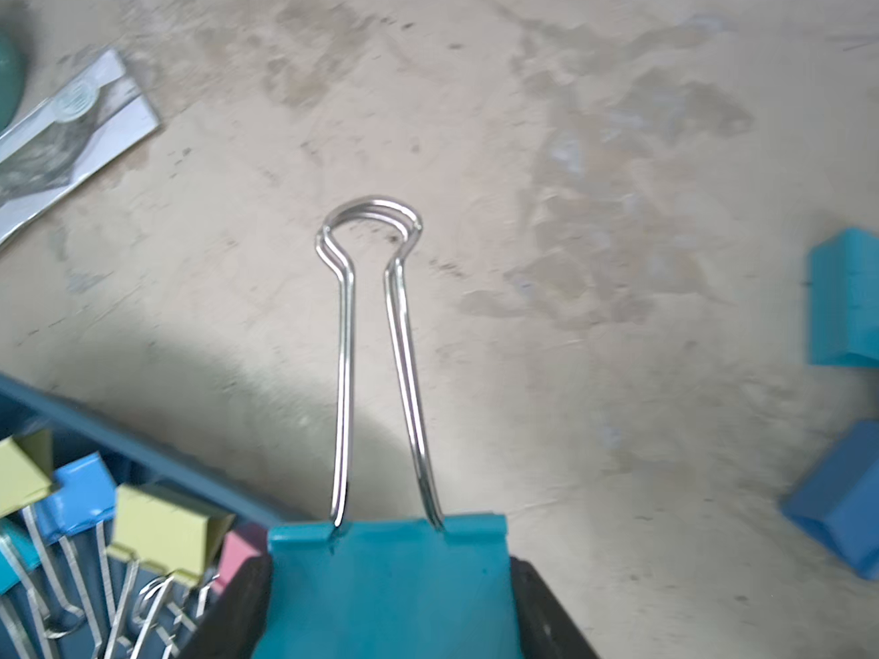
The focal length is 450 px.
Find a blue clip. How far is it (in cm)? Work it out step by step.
Pixel: (866, 322)
Endpoints: (865, 232), (865, 366)
Size in pixels = 366 - 232 = 134 px
Physical size ~ 5.4 cm
Distance from the camera = focal length * physical size / size in pixels = 450 * 5.4 / 134 = 18.1 cm
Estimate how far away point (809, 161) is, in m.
0.22
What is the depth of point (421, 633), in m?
0.08
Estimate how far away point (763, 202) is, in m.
0.22
